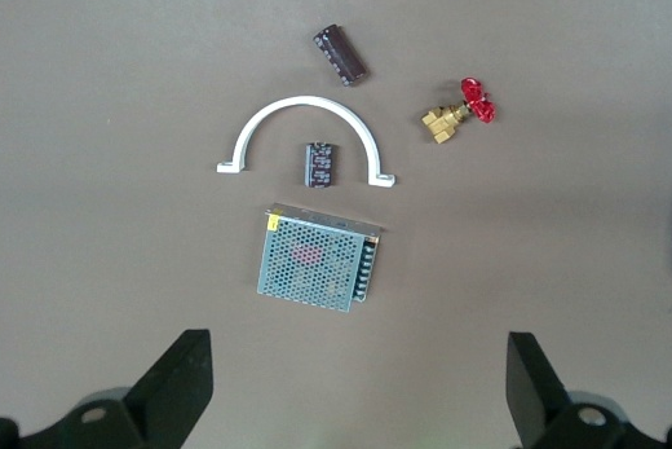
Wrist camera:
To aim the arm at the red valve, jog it 98 mm right and 102 mm up.
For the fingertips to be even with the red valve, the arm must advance 358 mm.
